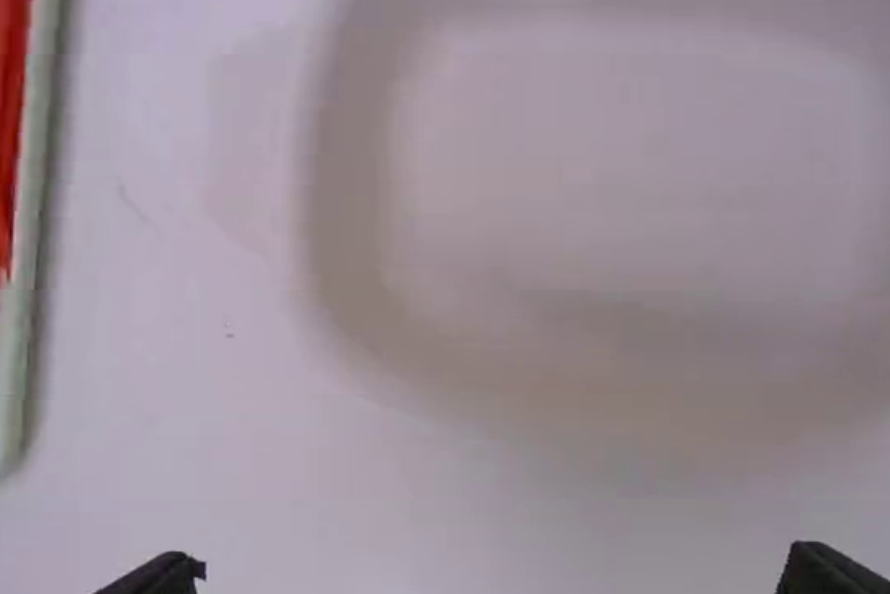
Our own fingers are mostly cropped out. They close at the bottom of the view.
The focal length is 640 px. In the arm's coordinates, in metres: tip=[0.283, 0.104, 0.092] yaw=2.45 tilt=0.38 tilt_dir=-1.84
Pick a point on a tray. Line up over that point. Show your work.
Tray: at (13, 357)
Where the gripper would land: (554, 412)
Offset right in the image ≈ -0.208 m
Offset up in the image ≈ 0.020 m
Image right, in the arm's axes = (cos(yaw), sin(yaw)) = (cos(2.45), sin(2.45)) = (-0.770, 0.638)
Image up, in the arm's axes = (-sin(yaw), cos(yaw)) = (-0.638, -0.770)
Move = offset right × image right + offset up × image up = -0.208 × (-0.770, 0.638) + 0.020 × (-0.638, -0.770) = (0.147, -0.148) m
New position = tip + move = (0.283, 0.104) + (0.147, -0.148) = (0.430, -0.044) m
Distance to move = √(0.147² + (-0.148)²) = 0.209 m
Lined up to begin with (within 0.02 m)? 0.209 ≥ 0.02, so no
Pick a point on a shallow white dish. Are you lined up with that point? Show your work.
Shallow white dish: at (643, 197)
Where the gripper would land: (554, 412)
Offset right in the image ≈ 0.029 m
Offset up in the image ≈ 0.071 m
Image right, in the arm's axes = (cos(yaw), sin(yaw)) = (cos(2.45), sin(2.45)) = (-0.770, 0.638)
Image up, in the arm's axes = (-sin(yaw), cos(yaw)) = (-0.638, -0.770)
Move = offset right × image right + offset up × image up = 0.029 × (-0.770, 0.638) + 0.071 × (-0.638, -0.770) = (-0.068, -0.036) m
New position = tip + move = (0.283, 0.104) + (-0.068, -0.036) = (0.215, 0.068) m
Distance to move = √((-0.068)² + (-0.036)²) = 0.077 m
Lined up (within 0.02 m)? 0.077 ≥ 0.02, so no
